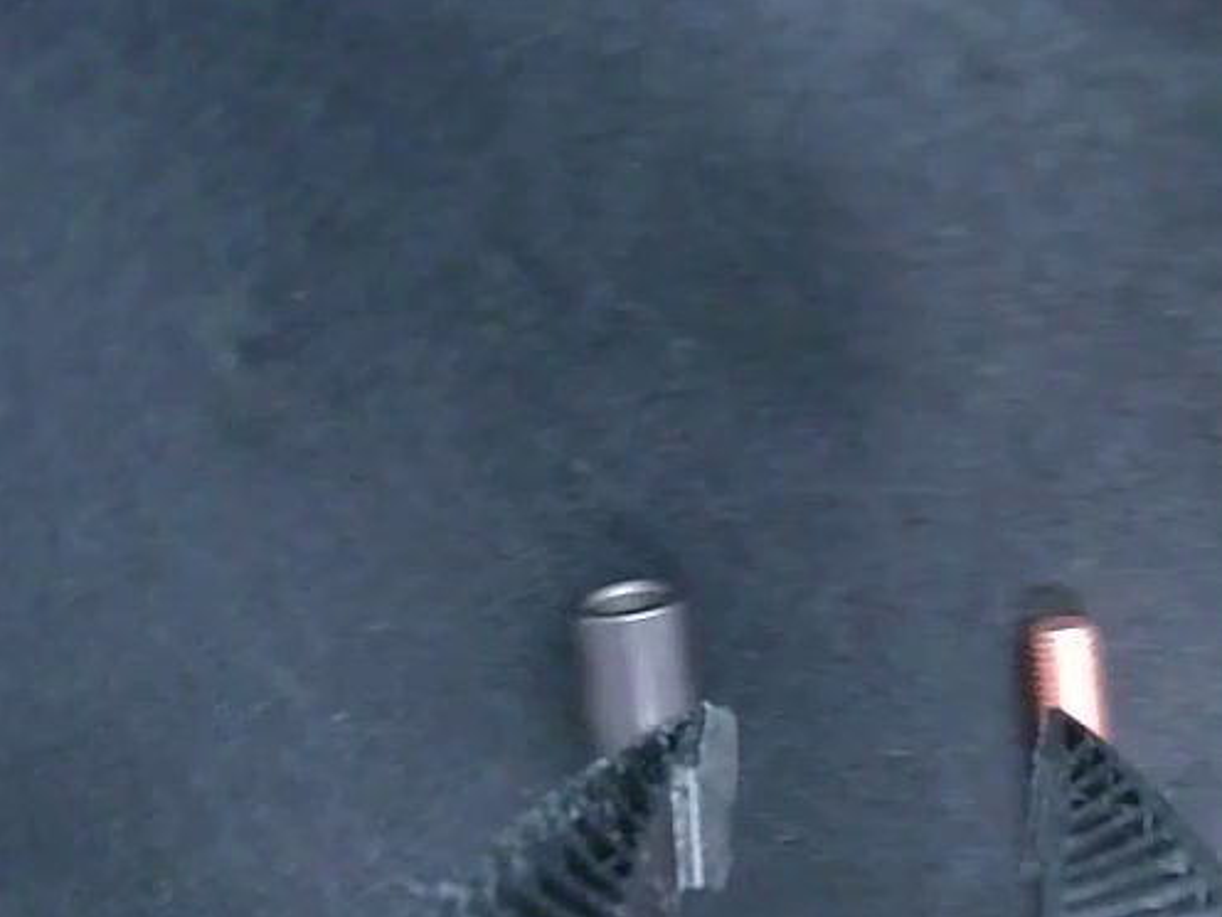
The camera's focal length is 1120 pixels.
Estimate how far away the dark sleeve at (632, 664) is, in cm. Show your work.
Actual size ≈ 1.8 cm
Edges: (580, 672), (690, 657)
Size in the image = √((690 − 580)² + (672 − 657)²) = 111 px
Depth = focal length × actual size / size in the image = 1120 × 1.8 / 111 = 18.2 cm
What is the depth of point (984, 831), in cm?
18.9
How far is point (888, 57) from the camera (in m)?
0.155
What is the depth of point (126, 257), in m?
0.179
